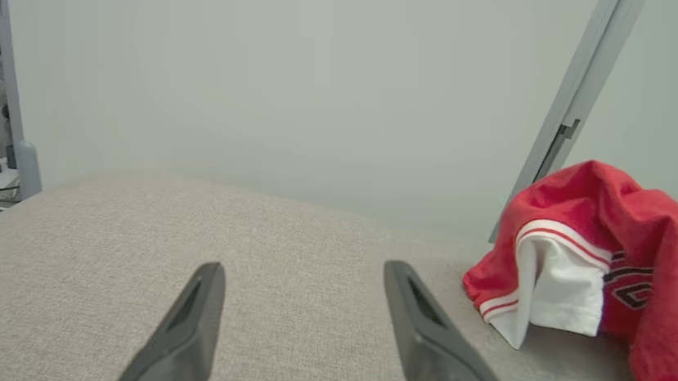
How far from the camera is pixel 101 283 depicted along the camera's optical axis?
276mm

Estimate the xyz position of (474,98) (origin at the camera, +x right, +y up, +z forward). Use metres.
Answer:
(0.229, 0.153, 0.723)

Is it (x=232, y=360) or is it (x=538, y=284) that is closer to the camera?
(x=232, y=360)

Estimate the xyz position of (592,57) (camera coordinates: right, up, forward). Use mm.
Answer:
(409, 213, 699)

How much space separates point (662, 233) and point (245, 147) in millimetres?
657

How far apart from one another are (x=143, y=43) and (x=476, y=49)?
56.6 centimetres

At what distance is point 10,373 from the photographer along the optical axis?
0.196m

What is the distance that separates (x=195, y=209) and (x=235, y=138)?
379 millimetres

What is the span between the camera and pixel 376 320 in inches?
11.61

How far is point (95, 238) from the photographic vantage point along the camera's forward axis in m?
0.329

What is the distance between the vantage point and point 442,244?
0.462 meters

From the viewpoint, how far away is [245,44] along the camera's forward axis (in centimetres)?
71.5

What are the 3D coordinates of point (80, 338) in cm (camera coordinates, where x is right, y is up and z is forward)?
(-15.9, -9.0, 22.6)

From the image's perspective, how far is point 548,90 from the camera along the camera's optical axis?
71.2cm

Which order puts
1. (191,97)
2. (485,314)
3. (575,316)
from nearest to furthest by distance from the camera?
(575,316), (485,314), (191,97)

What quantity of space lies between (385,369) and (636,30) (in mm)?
712

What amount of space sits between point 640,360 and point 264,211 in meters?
0.355

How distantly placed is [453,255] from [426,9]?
43.0 centimetres

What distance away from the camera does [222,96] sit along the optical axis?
0.748m

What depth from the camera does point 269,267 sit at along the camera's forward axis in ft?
1.091

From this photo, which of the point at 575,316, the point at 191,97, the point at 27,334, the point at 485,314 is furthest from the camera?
the point at 191,97

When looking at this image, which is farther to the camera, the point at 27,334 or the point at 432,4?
the point at 432,4

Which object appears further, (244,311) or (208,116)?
(208,116)
